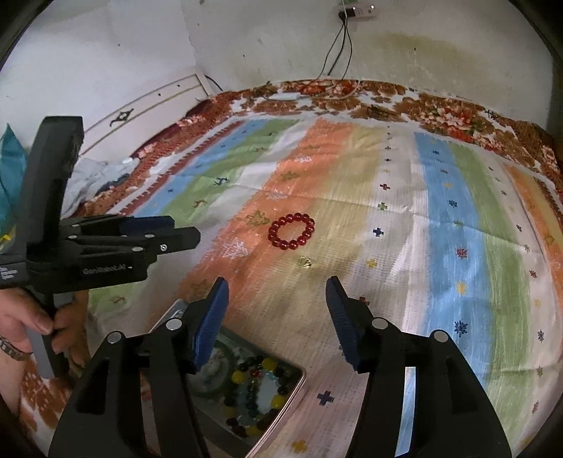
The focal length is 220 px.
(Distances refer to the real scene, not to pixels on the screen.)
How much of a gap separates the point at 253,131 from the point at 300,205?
16.89 inches

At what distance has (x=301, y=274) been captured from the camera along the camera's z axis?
0.892ft

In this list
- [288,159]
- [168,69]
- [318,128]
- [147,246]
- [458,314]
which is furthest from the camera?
[168,69]

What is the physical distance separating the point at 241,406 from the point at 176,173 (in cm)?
57.3

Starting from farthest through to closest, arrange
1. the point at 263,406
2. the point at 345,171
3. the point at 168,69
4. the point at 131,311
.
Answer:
the point at 168,69 > the point at 345,171 > the point at 131,311 > the point at 263,406

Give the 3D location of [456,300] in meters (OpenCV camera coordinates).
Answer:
(0.224, 0.089, 0.197)

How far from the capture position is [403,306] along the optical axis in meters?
0.210

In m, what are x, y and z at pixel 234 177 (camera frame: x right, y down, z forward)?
(-0.103, -0.119, 0.467)

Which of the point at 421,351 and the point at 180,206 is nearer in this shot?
the point at 421,351

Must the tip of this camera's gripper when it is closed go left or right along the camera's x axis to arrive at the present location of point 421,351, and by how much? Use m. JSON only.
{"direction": "right", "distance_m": 0.054}

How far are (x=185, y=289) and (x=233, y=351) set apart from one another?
0.387 feet

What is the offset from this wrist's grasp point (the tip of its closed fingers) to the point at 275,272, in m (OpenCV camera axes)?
(-0.008, 0.018, 0.152)

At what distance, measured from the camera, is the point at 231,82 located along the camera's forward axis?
41.76 inches

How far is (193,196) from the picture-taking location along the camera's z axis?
440 mm

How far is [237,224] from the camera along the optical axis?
357mm

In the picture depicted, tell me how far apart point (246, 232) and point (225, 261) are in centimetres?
6.0

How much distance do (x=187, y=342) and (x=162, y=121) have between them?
3.866ft

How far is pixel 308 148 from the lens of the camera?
51.2 centimetres

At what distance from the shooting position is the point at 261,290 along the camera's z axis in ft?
0.871

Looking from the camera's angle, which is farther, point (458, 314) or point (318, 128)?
point (318, 128)

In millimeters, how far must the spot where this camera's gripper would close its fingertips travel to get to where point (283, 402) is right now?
115

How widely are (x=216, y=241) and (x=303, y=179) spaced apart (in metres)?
0.209

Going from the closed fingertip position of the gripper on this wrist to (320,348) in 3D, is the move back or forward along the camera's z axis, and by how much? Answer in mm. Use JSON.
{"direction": "forward", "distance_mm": 72}

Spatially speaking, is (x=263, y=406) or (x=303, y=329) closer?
(x=263, y=406)

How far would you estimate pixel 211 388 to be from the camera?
0.175 metres

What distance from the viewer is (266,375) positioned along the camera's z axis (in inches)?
7.25

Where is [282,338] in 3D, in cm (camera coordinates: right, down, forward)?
(0.2, 11.7, 21.6)
